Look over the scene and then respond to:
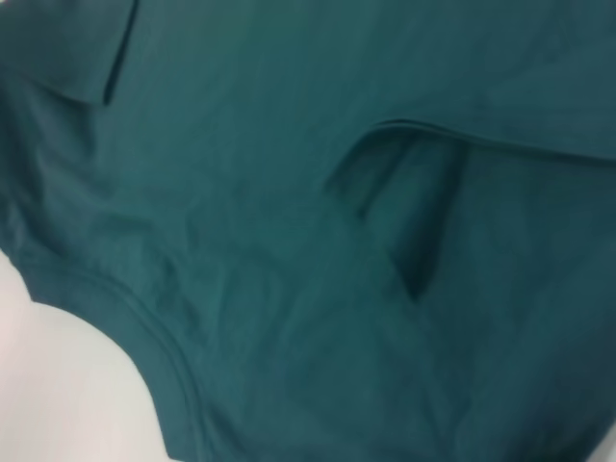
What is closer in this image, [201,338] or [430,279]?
[430,279]

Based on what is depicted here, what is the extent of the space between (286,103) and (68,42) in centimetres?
21.6

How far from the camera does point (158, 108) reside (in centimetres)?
35.3

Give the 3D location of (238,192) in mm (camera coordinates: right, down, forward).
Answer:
(-39, -21, 297)

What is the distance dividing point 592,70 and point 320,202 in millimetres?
119

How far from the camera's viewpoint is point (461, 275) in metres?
0.218

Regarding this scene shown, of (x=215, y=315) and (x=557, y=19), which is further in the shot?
(x=215, y=315)

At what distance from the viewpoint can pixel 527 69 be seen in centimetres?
22.3

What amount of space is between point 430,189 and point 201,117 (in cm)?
15.1

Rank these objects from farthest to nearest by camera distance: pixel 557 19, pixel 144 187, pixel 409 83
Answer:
pixel 144 187 → pixel 409 83 → pixel 557 19

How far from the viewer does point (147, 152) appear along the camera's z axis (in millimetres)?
348

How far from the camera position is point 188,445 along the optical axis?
0.926 ft

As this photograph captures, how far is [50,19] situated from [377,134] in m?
0.308

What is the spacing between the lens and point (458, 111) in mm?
236

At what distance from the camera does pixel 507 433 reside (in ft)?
0.645

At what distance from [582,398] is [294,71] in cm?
19.7

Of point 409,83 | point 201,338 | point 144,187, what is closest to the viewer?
point 409,83

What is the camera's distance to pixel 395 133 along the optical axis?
0.248m

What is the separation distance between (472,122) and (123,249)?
0.211m

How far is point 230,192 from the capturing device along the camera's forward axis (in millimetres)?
301

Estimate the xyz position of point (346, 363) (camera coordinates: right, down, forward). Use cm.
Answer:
(1.4, 5.3, 23.8)

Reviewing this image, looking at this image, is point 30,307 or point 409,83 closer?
point 409,83

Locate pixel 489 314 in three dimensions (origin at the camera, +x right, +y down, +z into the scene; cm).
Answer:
(6.2, 2.9, 20.8)
